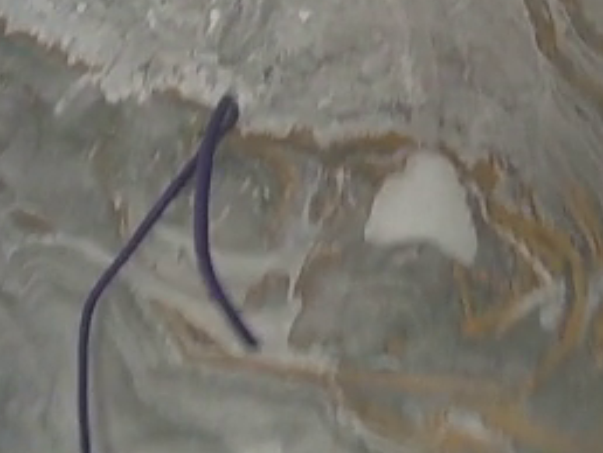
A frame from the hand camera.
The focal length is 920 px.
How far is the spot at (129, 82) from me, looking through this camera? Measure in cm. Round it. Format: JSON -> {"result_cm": 20}
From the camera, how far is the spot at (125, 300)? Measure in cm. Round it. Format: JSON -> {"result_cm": 19}
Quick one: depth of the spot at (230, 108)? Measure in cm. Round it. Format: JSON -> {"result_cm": 18}
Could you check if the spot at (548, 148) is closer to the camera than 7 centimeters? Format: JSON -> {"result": false}
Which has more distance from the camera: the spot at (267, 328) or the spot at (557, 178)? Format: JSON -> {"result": "spot at (267, 328)"}
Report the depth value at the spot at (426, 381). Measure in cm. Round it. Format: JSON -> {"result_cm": 15}
